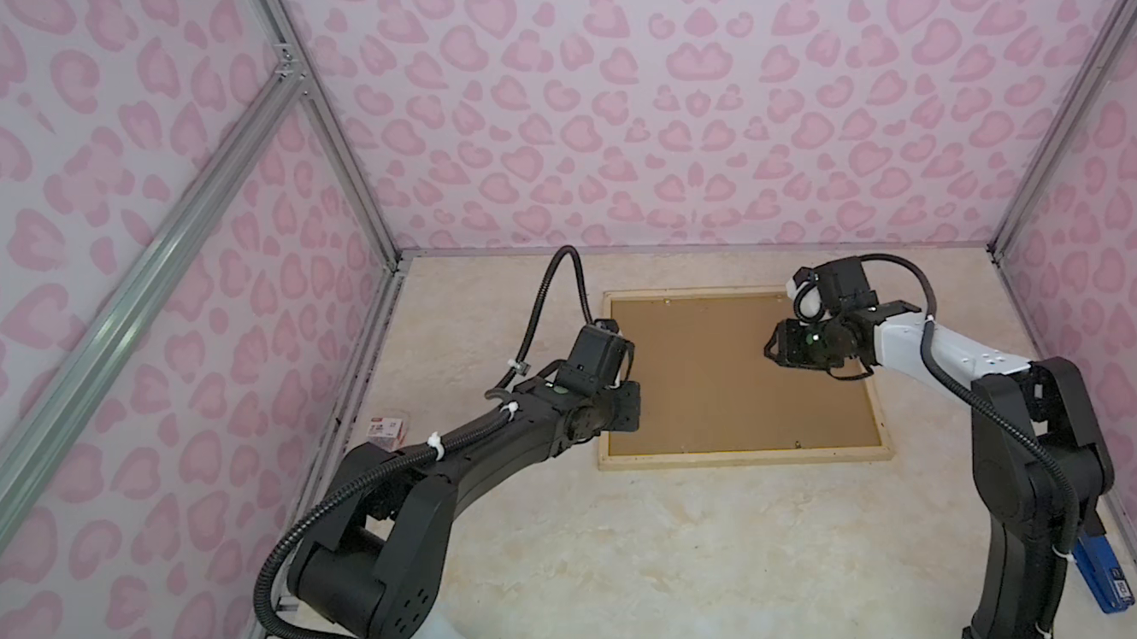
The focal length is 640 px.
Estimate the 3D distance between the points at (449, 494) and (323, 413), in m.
0.711
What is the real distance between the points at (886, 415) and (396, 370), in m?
0.795
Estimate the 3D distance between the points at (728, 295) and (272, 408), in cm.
74.7
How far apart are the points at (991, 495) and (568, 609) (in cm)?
54.2
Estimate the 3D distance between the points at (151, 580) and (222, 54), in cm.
63.3
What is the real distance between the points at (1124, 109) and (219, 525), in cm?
137.9
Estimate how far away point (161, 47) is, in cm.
72.3
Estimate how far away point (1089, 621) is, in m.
0.818
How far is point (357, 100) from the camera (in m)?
1.018
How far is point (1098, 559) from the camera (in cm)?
82.3
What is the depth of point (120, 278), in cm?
66.6
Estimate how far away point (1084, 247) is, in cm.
103.9
